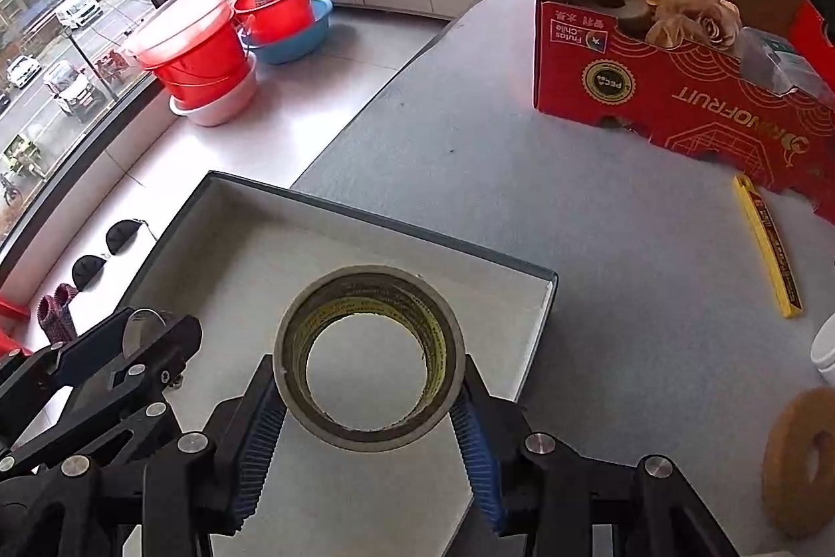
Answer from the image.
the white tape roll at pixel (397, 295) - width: 4.6 centimeters
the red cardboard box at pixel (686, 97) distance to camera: 17.3 centimeters
